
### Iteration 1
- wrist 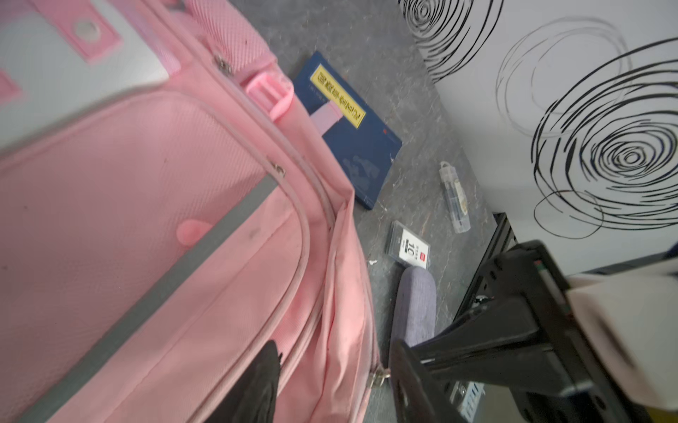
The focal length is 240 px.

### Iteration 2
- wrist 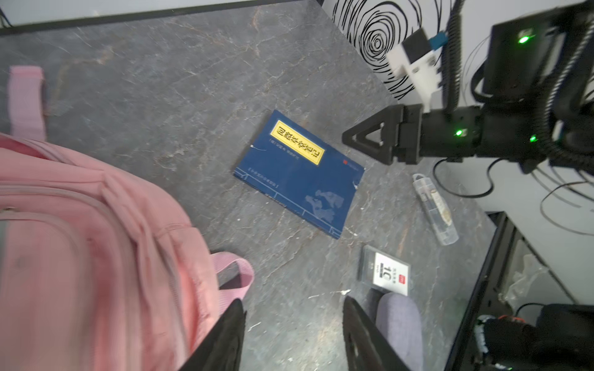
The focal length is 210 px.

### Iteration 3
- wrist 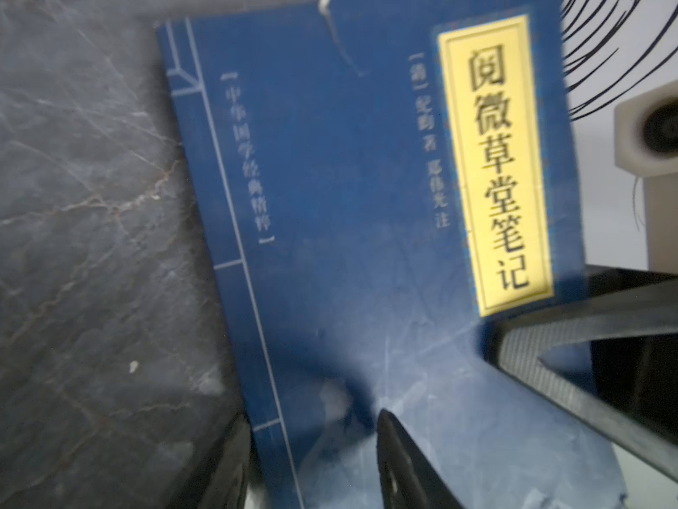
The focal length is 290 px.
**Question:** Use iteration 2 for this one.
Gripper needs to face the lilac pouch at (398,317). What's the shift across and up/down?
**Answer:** right by 14.2 cm, down by 18.4 cm


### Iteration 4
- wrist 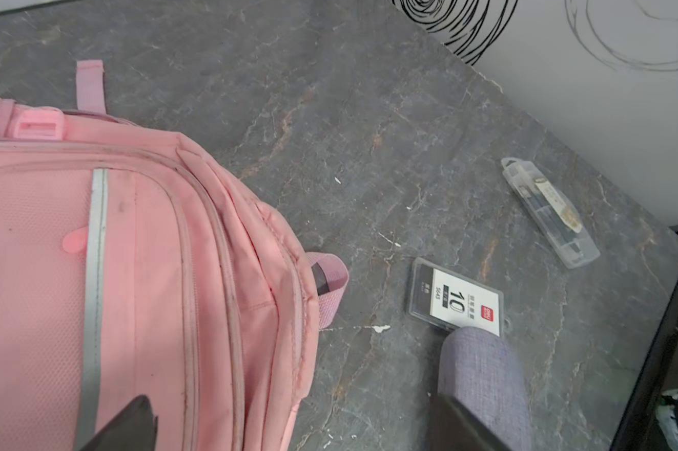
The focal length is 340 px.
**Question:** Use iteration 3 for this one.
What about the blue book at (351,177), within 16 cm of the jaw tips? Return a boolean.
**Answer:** true


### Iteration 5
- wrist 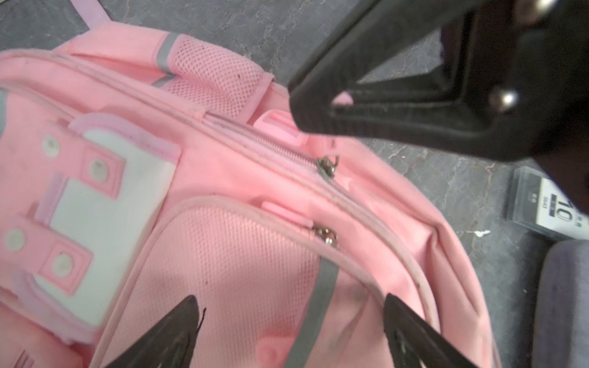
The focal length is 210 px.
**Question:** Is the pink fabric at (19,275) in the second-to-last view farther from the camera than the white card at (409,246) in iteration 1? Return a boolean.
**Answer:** false

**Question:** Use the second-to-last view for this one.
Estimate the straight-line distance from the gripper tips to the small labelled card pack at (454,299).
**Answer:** 26.6 cm

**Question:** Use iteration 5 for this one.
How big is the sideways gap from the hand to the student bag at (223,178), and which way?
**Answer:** left by 4.0 cm

